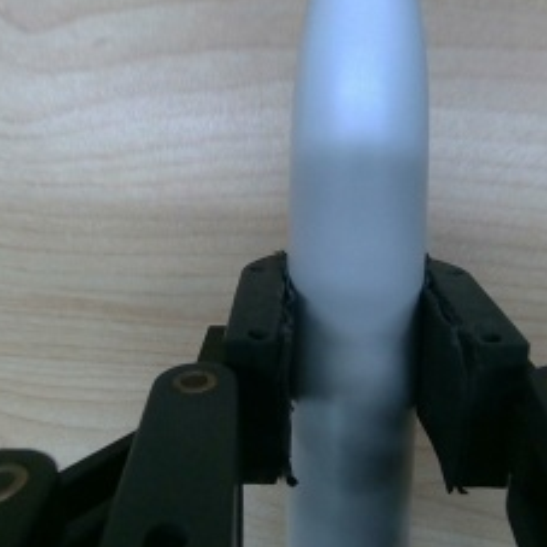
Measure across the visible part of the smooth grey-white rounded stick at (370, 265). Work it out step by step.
True span ≈ 2.3 cm
Edge pixels: (287, 262), (422, 267)
Span in the image = √((422 - 287)² + (267 - 262)²) = 135 px
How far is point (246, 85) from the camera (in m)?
0.14
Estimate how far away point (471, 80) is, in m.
0.14
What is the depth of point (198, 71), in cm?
14.1
